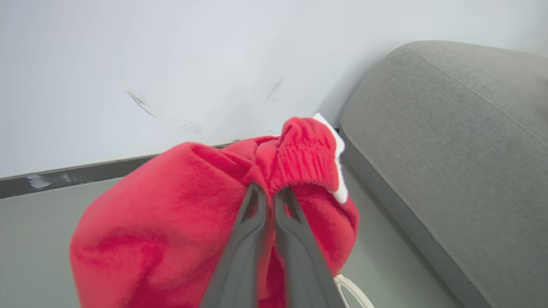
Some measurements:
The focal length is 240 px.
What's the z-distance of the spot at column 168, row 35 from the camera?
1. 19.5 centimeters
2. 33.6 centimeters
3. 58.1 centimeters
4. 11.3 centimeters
2

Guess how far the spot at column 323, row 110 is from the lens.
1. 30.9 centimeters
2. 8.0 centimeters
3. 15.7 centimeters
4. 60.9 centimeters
4

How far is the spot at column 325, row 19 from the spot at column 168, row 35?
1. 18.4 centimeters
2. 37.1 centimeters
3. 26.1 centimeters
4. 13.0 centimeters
3

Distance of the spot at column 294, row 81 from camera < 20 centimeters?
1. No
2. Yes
1

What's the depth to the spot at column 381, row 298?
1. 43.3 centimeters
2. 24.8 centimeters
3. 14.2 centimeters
1

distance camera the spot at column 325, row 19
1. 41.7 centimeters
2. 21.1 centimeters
1

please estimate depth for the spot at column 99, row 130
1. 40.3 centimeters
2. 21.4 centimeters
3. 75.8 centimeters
1

